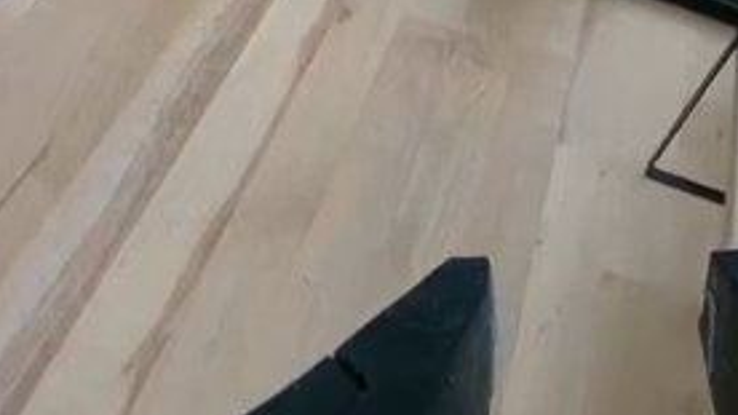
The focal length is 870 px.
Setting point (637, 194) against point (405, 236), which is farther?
point (637, 194)

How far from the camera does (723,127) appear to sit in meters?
0.666

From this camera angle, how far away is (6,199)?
53.7 cm

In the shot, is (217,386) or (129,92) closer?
(217,386)

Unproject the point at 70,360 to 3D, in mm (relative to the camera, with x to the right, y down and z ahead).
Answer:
(-151, 78, 487)

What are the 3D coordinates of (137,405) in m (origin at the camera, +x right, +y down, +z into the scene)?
(-0.115, 0.100, 0.478)

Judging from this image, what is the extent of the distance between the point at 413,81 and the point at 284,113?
0.330 feet

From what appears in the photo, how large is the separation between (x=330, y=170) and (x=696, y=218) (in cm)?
26.4

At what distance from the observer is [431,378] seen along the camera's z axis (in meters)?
0.071

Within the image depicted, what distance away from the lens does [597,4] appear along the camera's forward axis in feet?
2.399

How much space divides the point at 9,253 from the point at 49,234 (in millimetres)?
22

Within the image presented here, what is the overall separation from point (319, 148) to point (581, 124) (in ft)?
0.659

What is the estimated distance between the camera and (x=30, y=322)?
0.496m

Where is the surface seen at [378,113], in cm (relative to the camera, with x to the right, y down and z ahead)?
(0.9, -6.7, 61.8)

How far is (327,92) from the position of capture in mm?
623

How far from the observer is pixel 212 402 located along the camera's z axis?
0.483 m

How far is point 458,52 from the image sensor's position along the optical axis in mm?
667

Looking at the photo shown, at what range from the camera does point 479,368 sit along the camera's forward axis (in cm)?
9.0

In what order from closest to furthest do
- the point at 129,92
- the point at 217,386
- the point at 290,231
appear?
the point at 217,386 → the point at 290,231 → the point at 129,92

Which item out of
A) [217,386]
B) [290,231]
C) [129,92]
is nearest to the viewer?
[217,386]

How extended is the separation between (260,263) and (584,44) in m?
0.335

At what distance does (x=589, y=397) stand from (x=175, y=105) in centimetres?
32.6
